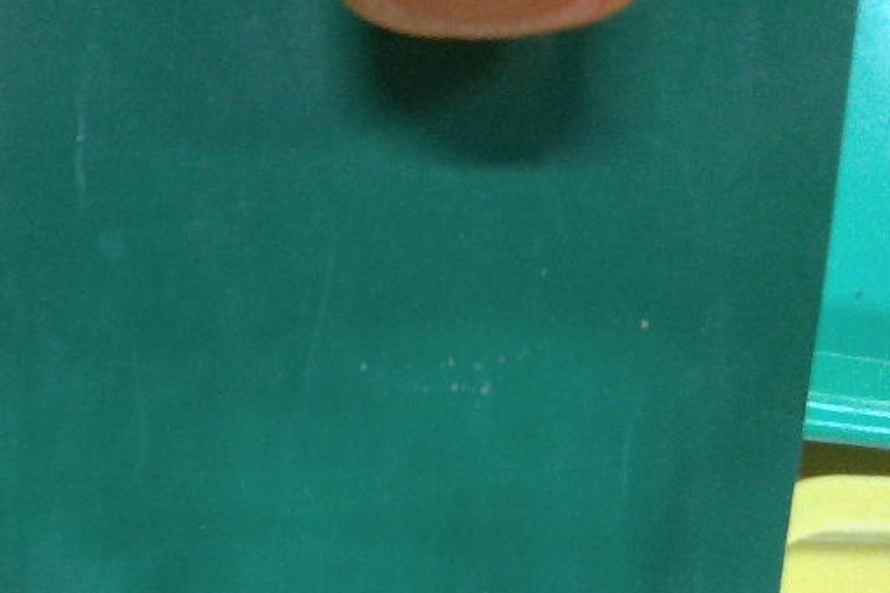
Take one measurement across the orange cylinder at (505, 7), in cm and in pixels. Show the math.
Physical size ≈ 4.4 cm
Endpoints: (350, 7), (623, 7)
Apparent size = 623 − 350 = 273 px
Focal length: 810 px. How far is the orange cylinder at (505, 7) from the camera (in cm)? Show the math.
Distance = focal length × physical size / apparent size = 810 × 4.4 / 273 = 13.1 cm
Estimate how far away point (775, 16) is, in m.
0.14
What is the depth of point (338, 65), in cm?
13.6
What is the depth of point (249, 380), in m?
0.14
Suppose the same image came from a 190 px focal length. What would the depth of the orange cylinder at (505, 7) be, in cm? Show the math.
Distance = focal length × physical size / apparent size = 190 × 4.4 / 273 = 3.1 cm
